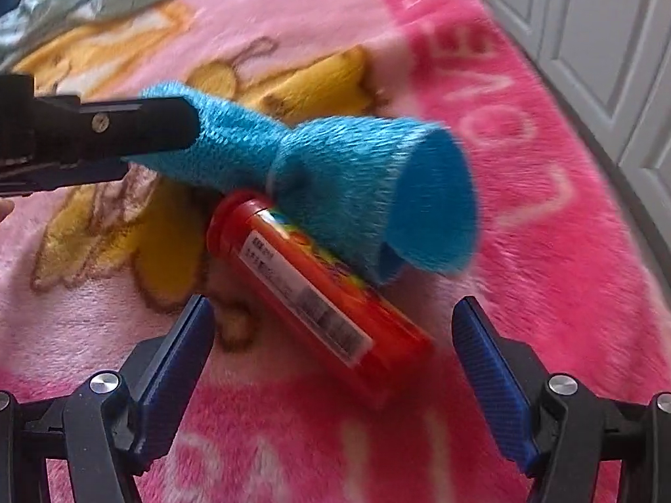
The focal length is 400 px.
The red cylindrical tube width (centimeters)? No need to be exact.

3 centimeters

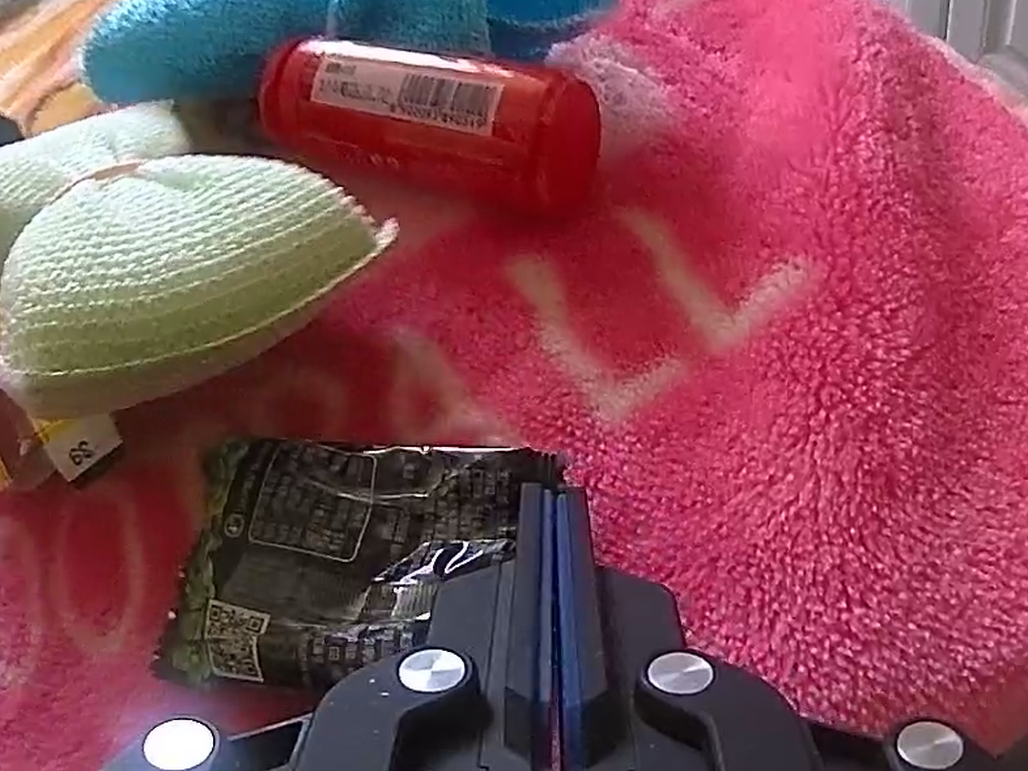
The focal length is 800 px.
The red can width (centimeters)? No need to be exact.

3 centimeters

